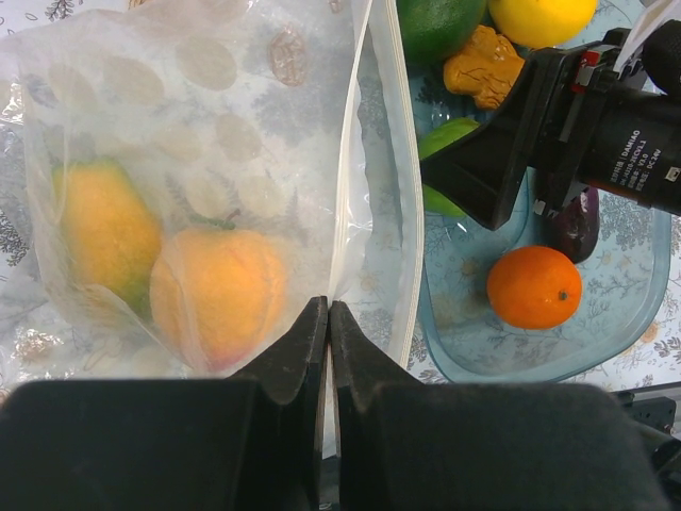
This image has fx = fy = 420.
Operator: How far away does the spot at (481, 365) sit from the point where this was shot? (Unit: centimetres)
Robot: 41.6 cm
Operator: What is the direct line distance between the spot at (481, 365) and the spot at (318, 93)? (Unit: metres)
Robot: 0.299 m
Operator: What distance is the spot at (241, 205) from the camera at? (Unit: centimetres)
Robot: 31.9 cm
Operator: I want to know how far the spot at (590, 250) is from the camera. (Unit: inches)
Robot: 15.4 in
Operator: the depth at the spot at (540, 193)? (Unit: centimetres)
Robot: 26.3 cm
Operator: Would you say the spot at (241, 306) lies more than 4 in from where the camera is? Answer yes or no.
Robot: yes
